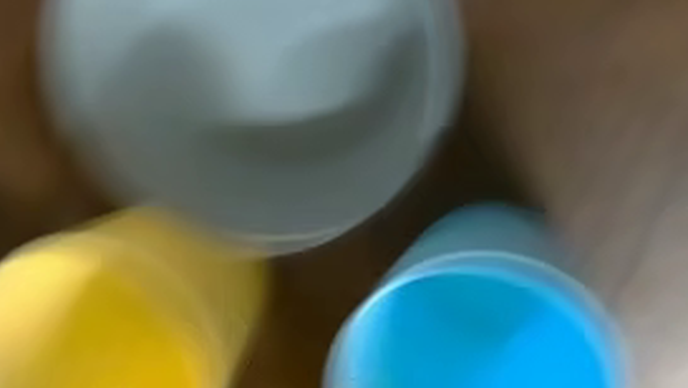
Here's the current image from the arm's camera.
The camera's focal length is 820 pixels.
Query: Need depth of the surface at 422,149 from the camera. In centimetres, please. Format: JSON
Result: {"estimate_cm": 28.4}
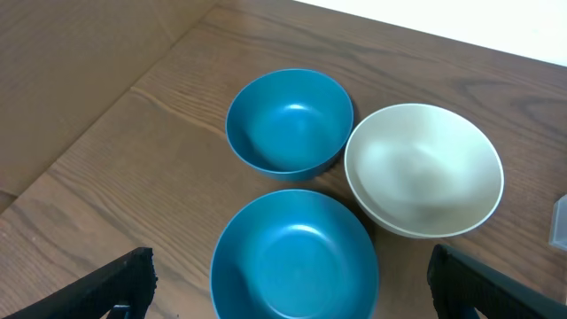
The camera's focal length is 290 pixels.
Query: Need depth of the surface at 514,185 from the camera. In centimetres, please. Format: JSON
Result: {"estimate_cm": 36.2}
